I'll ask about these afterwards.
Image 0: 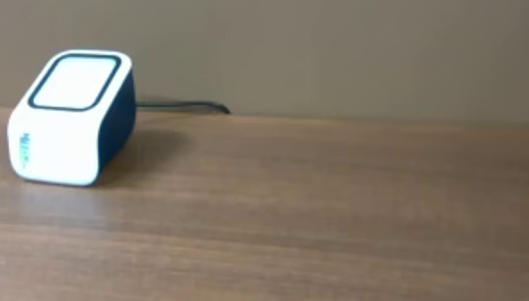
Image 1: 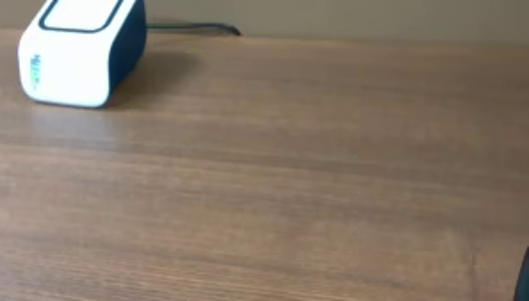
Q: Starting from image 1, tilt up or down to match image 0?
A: Up
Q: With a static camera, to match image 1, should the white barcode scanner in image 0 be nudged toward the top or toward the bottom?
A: Toward the top
